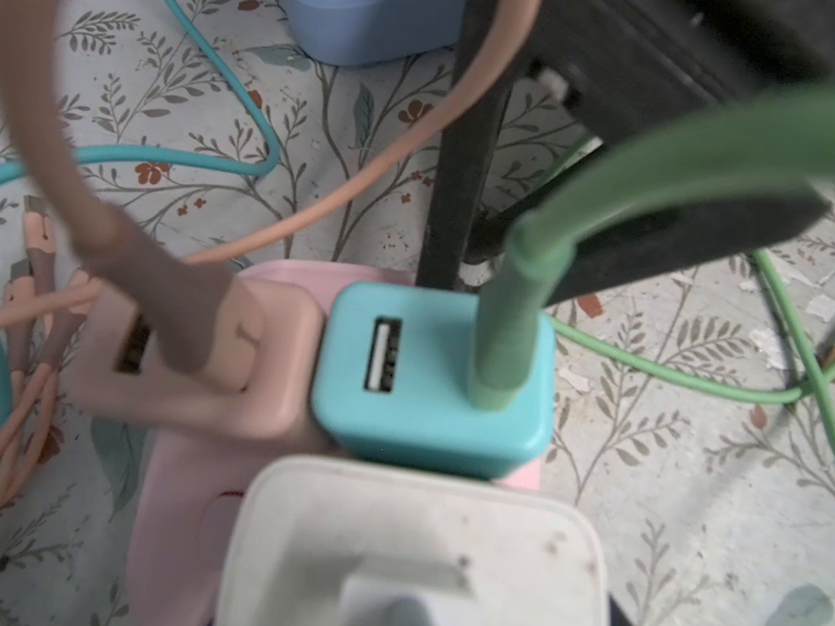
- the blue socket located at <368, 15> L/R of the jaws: Left
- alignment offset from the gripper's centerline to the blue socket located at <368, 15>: 1.5 centimeters left; 9.4 centimeters up
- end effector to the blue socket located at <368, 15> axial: 13.5 centimeters
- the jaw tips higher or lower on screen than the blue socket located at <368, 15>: Lower
